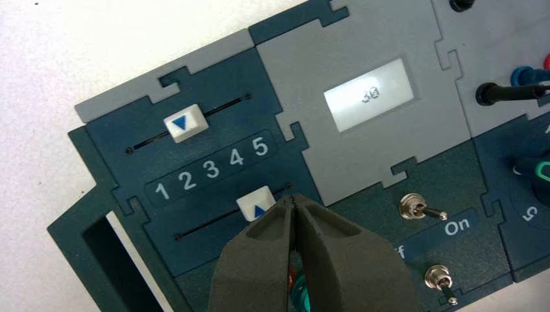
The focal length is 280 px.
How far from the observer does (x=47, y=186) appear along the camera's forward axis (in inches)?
9.23

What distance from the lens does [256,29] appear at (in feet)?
0.487

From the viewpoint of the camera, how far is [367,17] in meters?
0.153

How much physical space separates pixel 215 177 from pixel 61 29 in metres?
0.182

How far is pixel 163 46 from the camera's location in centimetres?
22.4

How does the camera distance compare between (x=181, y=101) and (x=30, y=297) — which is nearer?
(x=181, y=101)

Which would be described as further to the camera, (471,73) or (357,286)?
(471,73)

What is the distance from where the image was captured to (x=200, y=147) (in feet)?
0.509

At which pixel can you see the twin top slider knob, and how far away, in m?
(186, 123), 0.138 m

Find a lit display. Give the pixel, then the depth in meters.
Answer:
(369, 95), 0.160 meters

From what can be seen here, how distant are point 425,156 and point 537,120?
0.074 metres

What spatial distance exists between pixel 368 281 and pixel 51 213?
27.4cm

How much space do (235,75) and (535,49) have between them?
0.578ft

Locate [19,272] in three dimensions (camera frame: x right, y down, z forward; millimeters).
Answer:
(-224, 100, 245)

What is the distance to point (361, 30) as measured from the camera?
0.154m

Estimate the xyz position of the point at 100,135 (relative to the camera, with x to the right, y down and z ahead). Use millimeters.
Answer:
(-92, -12, 149)

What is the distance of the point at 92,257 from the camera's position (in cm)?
15.9

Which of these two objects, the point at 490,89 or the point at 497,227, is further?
the point at 497,227

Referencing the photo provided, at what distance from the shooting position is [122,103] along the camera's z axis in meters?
0.148
